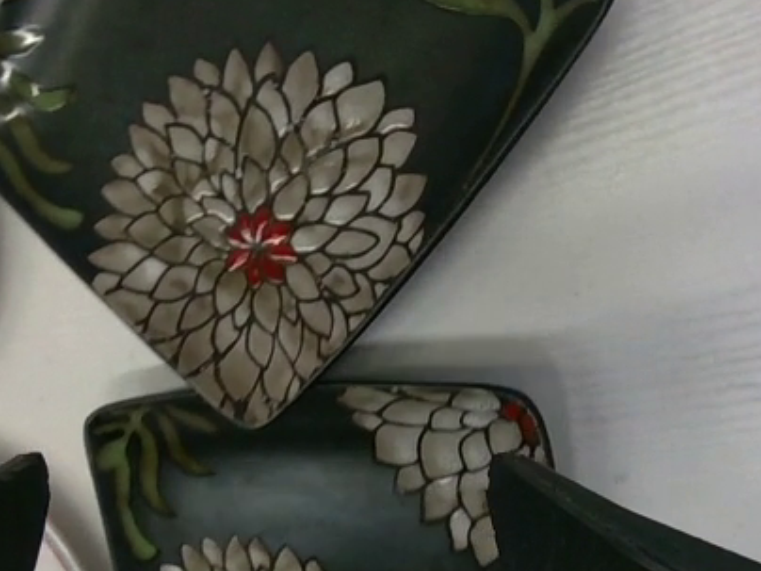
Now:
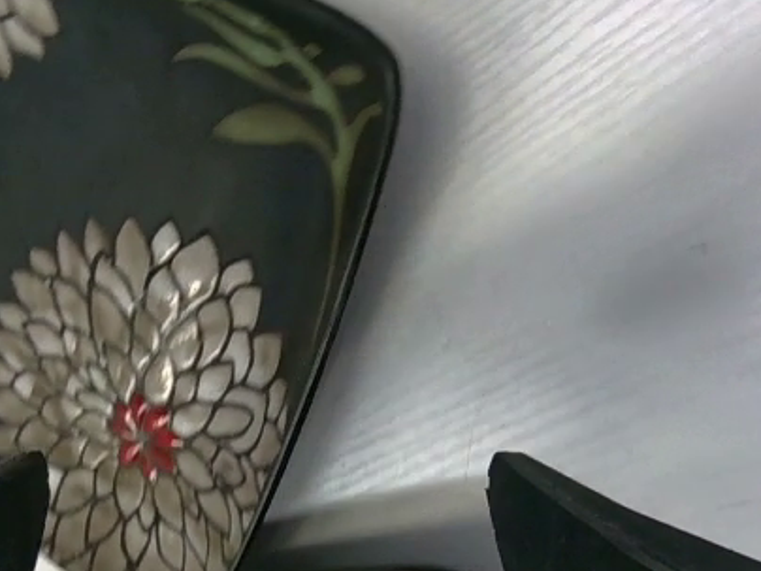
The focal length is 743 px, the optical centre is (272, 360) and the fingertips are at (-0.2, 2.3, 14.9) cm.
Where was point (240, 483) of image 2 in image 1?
[351, 294]
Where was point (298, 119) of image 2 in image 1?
out of view
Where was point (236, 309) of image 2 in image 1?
[387, 149]
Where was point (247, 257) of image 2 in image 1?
[413, 106]
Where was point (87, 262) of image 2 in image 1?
[253, 82]
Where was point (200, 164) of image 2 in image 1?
[395, 17]
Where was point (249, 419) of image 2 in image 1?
[374, 242]
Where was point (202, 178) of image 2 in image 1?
[393, 29]
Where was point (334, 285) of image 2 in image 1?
[497, 143]
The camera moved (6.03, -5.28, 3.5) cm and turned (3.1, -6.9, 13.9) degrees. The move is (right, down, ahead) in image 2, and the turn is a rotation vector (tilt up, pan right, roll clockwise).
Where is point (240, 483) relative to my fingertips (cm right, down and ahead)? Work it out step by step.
In image 1: (351, 294)
Lens distortion: small
With the camera's turn undone = (351, 294) rotated by (-3.1, 6.9, -13.9) degrees = (428, 305)
Shift in x = 428 - 240 = 188 px
Pixels from centre = 428 - 272 = 156 px
Depth = (focal length * move right - pixels from centre * move ahead) / shift = (743 * 6.03 - 156 * 3.5) / 188 = (4480.29 - 546) / 188 = 3934.29 / 188 = 20.9 cm
Right of the camera = (x - centre x) * depth / focal length = (240 - 272) * 20.9 / 743 = -0.9 cm
Down from the camera = (y - centre y) * depth / focal length = (483 - 360) * 20.9 / 743 = 3.5 cm
Offset = (right, down, depth) - fingertips = (-0.9, 3.5, 20.9) - (-0.2, 2.3, 14.9) = (-0.7, 1.2, 6.0) cm
Between the fingers? no
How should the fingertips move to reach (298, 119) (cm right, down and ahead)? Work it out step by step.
In image 1: out of view, so can't triangulate
Depth ≈ 17.2 cm
Right of the camera = (x - centre x) * depth / focal length = (298 - 272) * 17.2 / 743 = 0.6 cm
Down from the camera = (y - centre y) * depth / focal length = (119 - 360) * 17.2 / 743 = -5.6 cm
Offset = (right, down, depth) - fingertips = (0.6, -5.6, 17.2) - (-0.2, 2.3, 14.9) = (0.8, -7.9, 2.3) cm
Between the fingers? no
